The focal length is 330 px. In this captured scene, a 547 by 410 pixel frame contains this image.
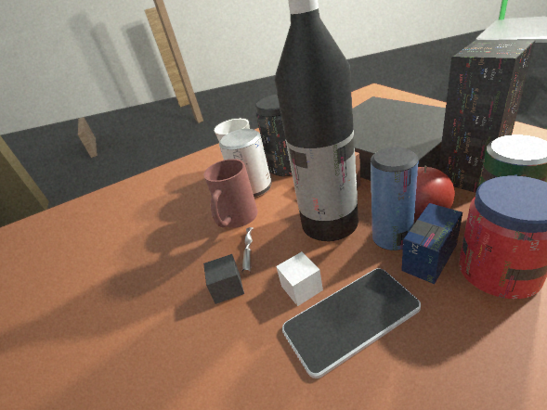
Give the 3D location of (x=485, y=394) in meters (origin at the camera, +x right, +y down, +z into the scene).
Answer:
(0.189, 0.169, 0.295)

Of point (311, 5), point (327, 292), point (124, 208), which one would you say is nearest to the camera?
point (311, 5)

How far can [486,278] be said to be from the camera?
35.5cm

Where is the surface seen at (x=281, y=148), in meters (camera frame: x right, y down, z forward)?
(0.015, -0.103, 0.603)

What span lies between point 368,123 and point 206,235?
36.8cm

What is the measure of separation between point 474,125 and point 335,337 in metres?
0.343

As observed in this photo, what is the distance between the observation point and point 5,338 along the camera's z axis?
45.6 centimetres

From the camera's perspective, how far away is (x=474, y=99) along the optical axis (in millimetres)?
433

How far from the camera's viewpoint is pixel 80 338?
431 mm

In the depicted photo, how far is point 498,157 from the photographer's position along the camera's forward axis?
36.8 centimetres

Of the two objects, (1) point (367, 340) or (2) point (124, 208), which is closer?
(1) point (367, 340)

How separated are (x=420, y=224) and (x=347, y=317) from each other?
0.142 meters

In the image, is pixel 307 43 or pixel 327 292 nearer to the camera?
pixel 307 43

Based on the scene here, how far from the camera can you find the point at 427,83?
8.164 feet

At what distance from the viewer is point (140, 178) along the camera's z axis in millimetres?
759

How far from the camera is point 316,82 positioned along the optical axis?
13.54 inches

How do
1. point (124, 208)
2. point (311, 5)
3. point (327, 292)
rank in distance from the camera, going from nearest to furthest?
point (311, 5) → point (327, 292) → point (124, 208)

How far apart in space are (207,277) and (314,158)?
0.201 m

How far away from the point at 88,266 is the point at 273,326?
1.121 feet

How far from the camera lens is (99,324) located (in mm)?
443

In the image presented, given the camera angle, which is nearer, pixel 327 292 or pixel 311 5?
pixel 311 5

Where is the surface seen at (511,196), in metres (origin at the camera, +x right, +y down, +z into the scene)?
(0.236, -0.009, 0.325)

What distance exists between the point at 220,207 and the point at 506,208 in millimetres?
377
